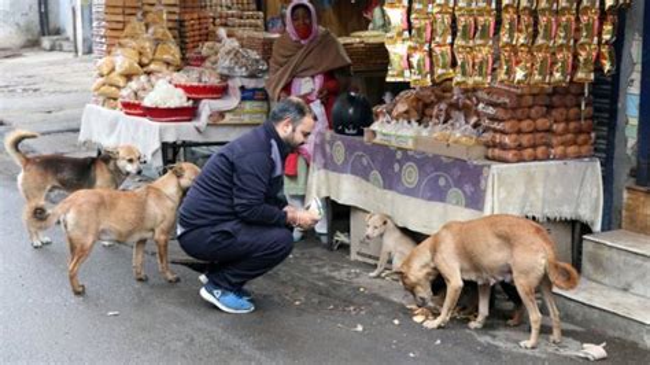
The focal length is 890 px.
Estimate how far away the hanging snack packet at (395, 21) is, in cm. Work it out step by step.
Endpoints: (396, 0), (396, 37)
Actual size: about 25.2 cm
Apparent size = 37 - 0 = 37 px
Depth = focal length * actual size / apparent size = 890 * 25.2 / 37 = 606.2 cm
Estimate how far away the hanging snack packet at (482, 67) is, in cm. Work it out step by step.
Endpoints: (484, 44), (483, 85)
Actual size: about 26.6 cm
Apparent size = sqrt((484 - 483)^2 + (85 - 44)^2) = 41 px
Depth = focal length * actual size / apparent size = 890 * 26.6 / 41 = 577.4 cm
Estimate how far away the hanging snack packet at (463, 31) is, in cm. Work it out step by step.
Endpoints: (465, 13), (464, 45)
Actual size: about 20.6 cm
Apparent size = sqrt((465 - 464)^2 + (45 - 13)^2) = 32 px
Depth = focal length * actual size / apparent size = 890 * 20.6 / 32 = 572.9 cm
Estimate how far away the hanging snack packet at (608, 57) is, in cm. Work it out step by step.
Endpoints: (607, 44), (605, 74)
Actual size: about 20.1 cm
Apparent size = sqrt((607 - 605)^2 + (74 - 44)^2) = 30 px
Depth = focal length * actual size / apparent size = 890 * 20.1 / 30 = 596.3 cm
